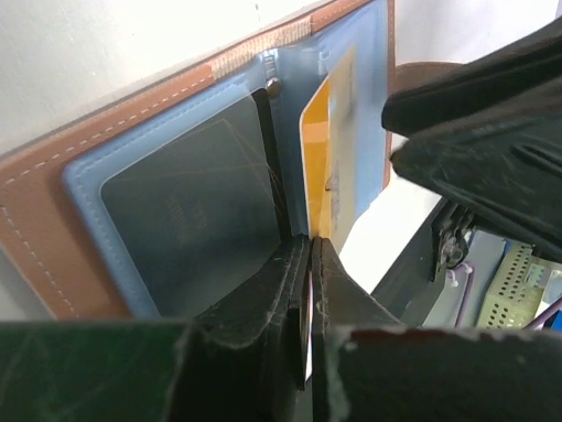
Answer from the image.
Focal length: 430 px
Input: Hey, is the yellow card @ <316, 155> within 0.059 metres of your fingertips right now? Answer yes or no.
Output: Yes.
